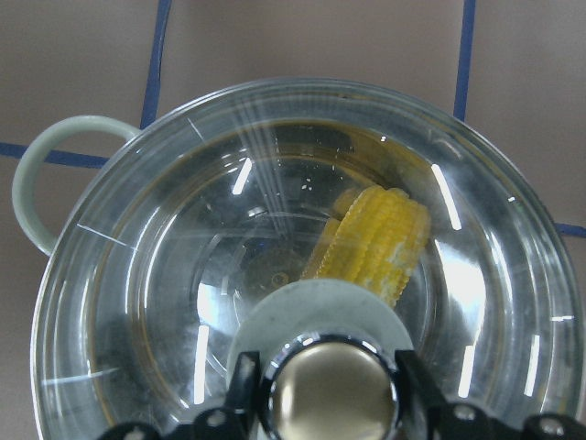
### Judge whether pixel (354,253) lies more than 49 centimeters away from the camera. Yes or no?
No

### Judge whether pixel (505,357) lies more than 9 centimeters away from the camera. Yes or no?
Yes

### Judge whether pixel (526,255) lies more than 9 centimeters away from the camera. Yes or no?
Yes

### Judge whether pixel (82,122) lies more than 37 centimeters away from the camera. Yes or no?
No

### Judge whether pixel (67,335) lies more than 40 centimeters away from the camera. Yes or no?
No

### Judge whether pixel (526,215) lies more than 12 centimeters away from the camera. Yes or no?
Yes

